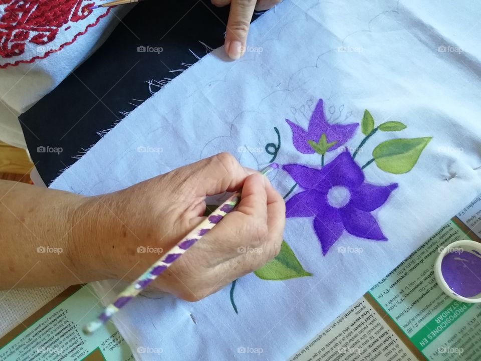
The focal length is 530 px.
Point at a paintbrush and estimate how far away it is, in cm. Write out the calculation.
Pixel: (169, 259)
Opposite edges: (86, 333), (275, 163)
Apparent size = √((275 − 86)² + (333 − 163)²) = 254 px
True size ≈ 16.8 cm
Distance from the camera = focal length × true size / apparent size = 530 × 16.8 / 254 = 35.1 cm
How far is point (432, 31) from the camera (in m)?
0.50
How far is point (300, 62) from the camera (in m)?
0.50
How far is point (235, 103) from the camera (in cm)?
49.0
